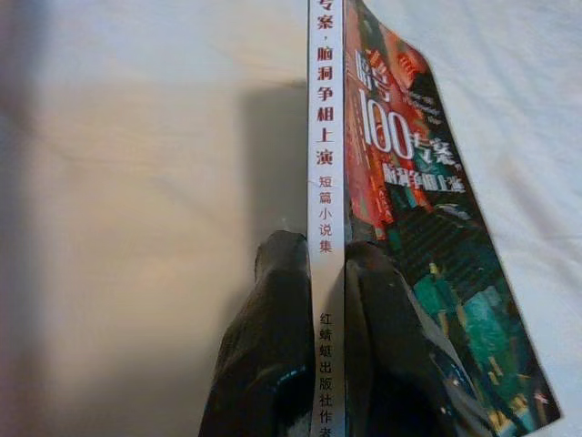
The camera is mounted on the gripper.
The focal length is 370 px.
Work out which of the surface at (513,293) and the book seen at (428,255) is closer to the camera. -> The book seen at (428,255).
